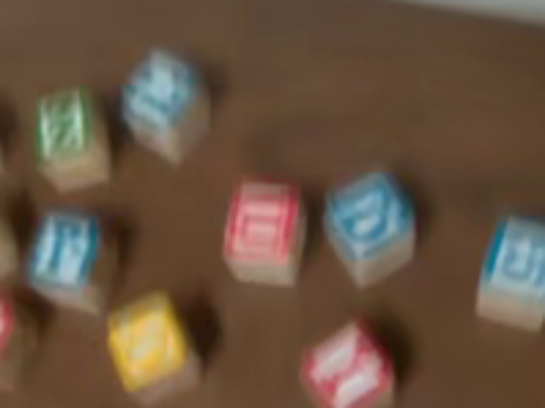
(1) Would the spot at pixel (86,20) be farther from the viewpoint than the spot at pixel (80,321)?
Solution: yes
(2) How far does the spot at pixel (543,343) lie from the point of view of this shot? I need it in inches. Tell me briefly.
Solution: 15.4 in from the camera.
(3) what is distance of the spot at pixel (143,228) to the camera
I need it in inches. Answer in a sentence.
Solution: It's about 17.9 in away.
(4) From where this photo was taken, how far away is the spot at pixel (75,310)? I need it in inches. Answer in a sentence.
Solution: I'd say 17.4 in.
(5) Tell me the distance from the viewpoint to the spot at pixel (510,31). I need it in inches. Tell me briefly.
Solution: Somewhere near 18.3 in.
